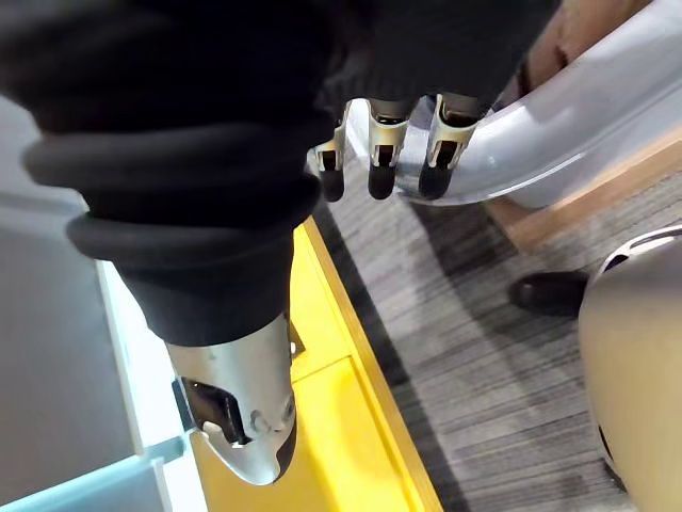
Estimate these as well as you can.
Next: the spot at pixel column 461, row 274 or the spot at pixel column 144, row 371, which is closer to the camera? -> The spot at pixel column 461, row 274
Tell me how far into the scene the spot at pixel column 448, row 325 sits, measured from the camera. No need to be exact. Don't use digits. -> Sixty-two centimetres
What's the z-distance of the spot at pixel column 175, row 298 from the camera? No need to be exact. Don't use digits. -> Five centimetres
Does the spot at pixel column 28, row 321 fall at a range of less than 40 centimetres from the camera? (yes/no) -> No
If I'm looking through this camera, how far away is the spot at pixel column 35, row 293? No need to be exact. Don't use digits. -> Eighty-eight centimetres
